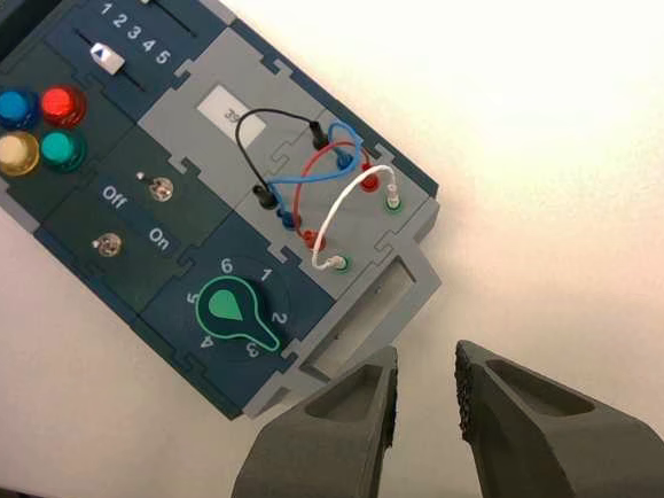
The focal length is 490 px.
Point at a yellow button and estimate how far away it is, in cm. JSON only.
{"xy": [17, 148], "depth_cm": 34.9}
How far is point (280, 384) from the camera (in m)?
0.339
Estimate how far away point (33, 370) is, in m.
0.428
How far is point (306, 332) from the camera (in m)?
0.342
